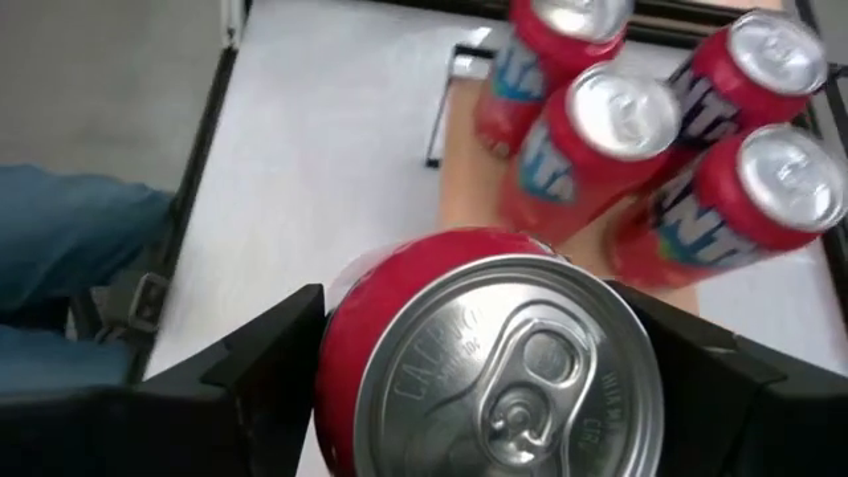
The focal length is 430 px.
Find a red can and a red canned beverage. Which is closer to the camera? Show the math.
Red can: at (749, 78), depth ≈ 23.2 cm
Red canned beverage: at (749, 204), depth ≈ 20.3 cm
Compare the depths: 20.3 < 23.2
Closer: red canned beverage
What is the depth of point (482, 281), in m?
0.07
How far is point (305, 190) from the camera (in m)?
0.46
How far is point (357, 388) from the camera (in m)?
0.07
